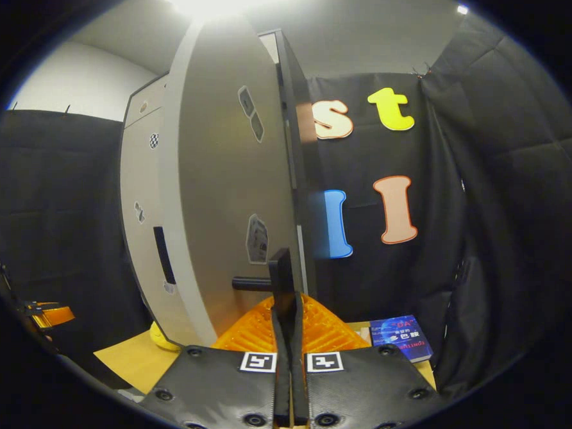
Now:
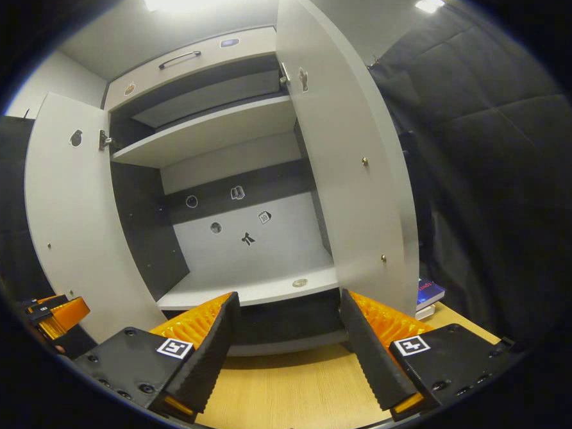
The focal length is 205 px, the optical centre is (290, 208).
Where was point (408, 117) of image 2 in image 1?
[462, 142]
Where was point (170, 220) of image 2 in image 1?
hidden
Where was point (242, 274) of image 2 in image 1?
hidden
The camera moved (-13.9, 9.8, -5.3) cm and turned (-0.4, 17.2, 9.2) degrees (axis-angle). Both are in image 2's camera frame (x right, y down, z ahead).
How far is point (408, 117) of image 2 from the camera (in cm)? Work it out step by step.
Same point in image 1: (462, 142)
Lens distortion: too large to triangulate
Estimated depth: about 79.8 cm
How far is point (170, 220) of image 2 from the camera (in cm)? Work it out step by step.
Same point in image 1: hidden, so can't triangulate
Estimated depth: about 59.7 cm
